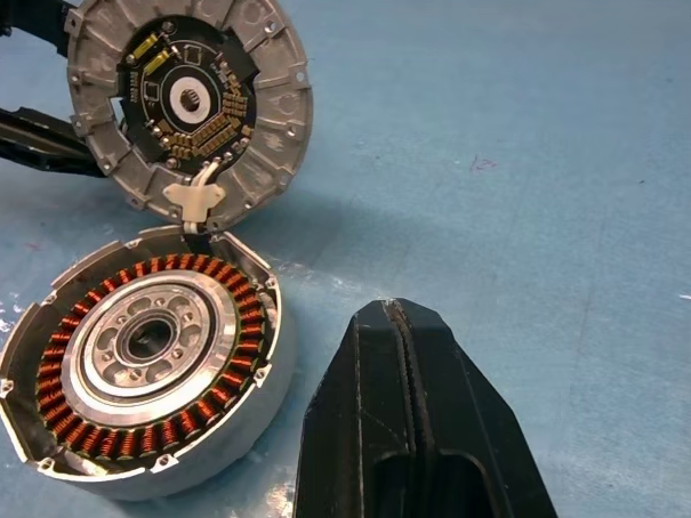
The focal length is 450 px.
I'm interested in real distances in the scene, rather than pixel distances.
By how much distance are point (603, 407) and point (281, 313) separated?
0.361 feet

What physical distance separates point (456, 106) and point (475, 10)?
0.108 meters

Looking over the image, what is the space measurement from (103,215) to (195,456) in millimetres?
150

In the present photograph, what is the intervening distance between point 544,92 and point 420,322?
216 mm

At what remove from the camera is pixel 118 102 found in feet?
0.564

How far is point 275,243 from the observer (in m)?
0.206

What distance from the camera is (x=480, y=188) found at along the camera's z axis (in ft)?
0.695

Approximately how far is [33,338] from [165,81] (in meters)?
0.103

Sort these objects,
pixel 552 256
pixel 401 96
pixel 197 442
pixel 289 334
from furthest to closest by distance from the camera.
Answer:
1. pixel 401 96
2. pixel 552 256
3. pixel 289 334
4. pixel 197 442

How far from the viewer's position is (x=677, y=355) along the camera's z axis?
0.155 metres

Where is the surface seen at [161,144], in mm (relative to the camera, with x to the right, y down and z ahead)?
(-71, -45, 173)

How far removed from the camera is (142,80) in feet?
0.540

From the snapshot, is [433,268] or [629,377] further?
[433,268]

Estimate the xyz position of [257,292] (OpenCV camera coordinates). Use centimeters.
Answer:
(-3.2, 1.2, 16.2)

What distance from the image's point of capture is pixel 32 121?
19.9 cm

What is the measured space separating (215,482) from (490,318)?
11.4cm

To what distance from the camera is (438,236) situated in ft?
0.649

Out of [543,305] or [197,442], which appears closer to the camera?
[197,442]

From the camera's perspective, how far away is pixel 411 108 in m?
0.254

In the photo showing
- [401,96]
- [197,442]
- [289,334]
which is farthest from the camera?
[401,96]

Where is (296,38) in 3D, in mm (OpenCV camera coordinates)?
(-17, -75, 152)

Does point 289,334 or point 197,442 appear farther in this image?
point 289,334

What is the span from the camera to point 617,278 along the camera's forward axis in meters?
0.175
